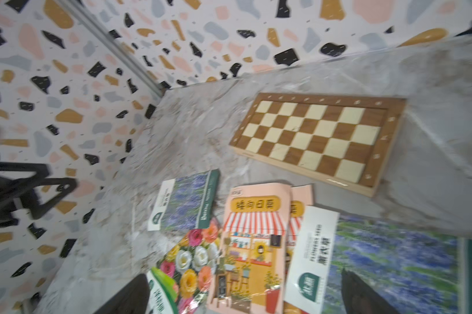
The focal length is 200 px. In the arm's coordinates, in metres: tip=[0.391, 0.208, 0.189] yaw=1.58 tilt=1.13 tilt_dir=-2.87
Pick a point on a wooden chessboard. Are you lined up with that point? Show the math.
Wooden chessboard: at (324, 136)
Where the gripper would land if it went straight down: (318, 302)
Offset right in the image ≈ 0.051 m
Offset up in the image ≈ 0.183 m
Image right, in the arm's axes = (cos(yaw), sin(yaw)) = (cos(1.58), sin(1.58)) = (-0.009, 1.000)
Image up, in the arm's axes = (-sin(yaw), cos(yaw)) = (-1.000, -0.009)
Move = offset right × image right + offset up × image up = 0.051 × (-0.009, 1.000) + 0.183 × (-1.000, -0.009) = (-0.183, 0.049) m
Target = tip + move = (0.391, 0.208) + (-0.183, 0.049) = (0.208, 0.257) m
Distance to move = √((-0.183)² + 0.049²) = 0.189 m
Lined up (within 0.02 m)? 0.189 ≥ 0.02, so no
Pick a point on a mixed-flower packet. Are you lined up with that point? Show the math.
Mixed-flower packet: at (181, 275)
Where the gripper would land if it went straight down: (318, 302)
Offset right in the image ≈ -0.213 m
Offset up in the image ≈ 0.038 m
Image right, in the arm's axes = (cos(yaw), sin(yaw)) = (cos(1.58), sin(1.58)) = (-0.009, 1.000)
Image up, in the arm's axes = (-sin(yaw), cos(yaw)) = (-1.000, -0.009)
Move = offset right × image right + offset up × image up = -0.213 × (-0.009, 1.000) + 0.038 × (-1.000, -0.009) = (-0.036, -0.213) m
Target = tip + move = (0.391, 0.208) + (-0.036, -0.213) = (0.355, -0.005) m
Distance to move = √((-0.036)² + (-0.213)²) = 0.216 m
Lined up (within 0.02 m)? 0.216 ≥ 0.02, so no
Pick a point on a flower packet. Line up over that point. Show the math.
Flower packet: at (248, 280)
Where the gripper would land if it went straight down: (318, 302)
Offset right in the image ≈ -0.085 m
Offset up in the image ≈ 0.025 m
Image right, in the arm's axes = (cos(yaw), sin(yaw)) = (cos(1.58), sin(1.58)) = (-0.009, 1.000)
Image up, in the arm's axes = (-sin(yaw), cos(yaw)) = (-1.000, -0.009)
Move = offset right × image right + offset up × image up = -0.085 × (-0.009, 1.000) + 0.025 × (-1.000, -0.009) = (-0.024, -0.085) m
Target = tip + move = (0.391, 0.208) + (-0.024, -0.085) = (0.367, 0.123) m
Distance to move = √((-0.024)² + (-0.085)²) = 0.088 m
Lined up before moving (within 0.02 m)? 0.088 ≥ 0.02, so no
